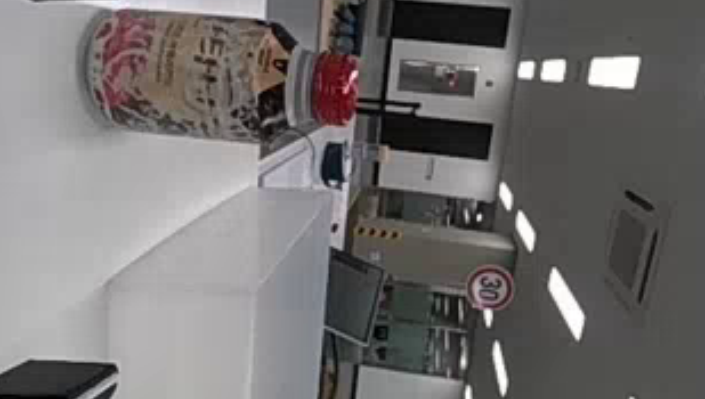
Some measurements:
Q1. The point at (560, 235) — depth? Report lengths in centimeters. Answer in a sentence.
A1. Judging by eye, the point at (560, 235) is 508 centimetres from the camera.

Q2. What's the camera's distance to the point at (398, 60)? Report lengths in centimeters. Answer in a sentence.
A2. The camera's distance to the point at (398, 60) comes out to 730 centimetres.

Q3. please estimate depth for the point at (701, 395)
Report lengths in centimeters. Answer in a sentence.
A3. The z-distance from the camera to the point at (701, 395) is 273 centimetres.

